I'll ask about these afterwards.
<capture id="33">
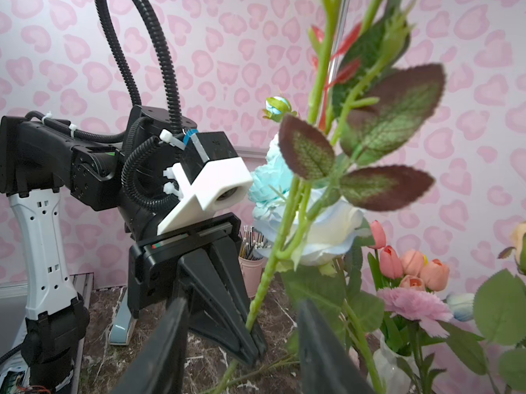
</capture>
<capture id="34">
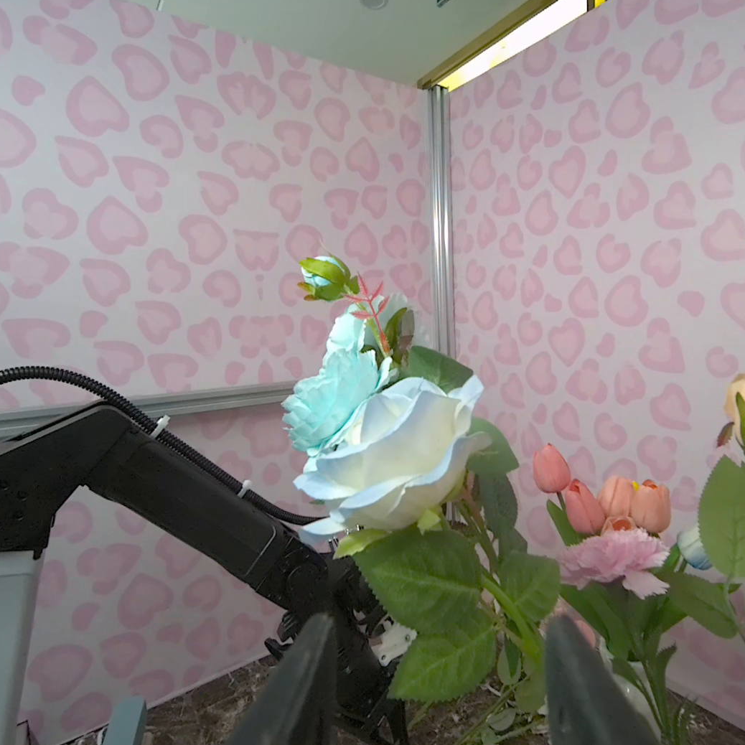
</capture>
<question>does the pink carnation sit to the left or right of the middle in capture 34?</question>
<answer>right</answer>
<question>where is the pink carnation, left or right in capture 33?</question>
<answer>right</answer>
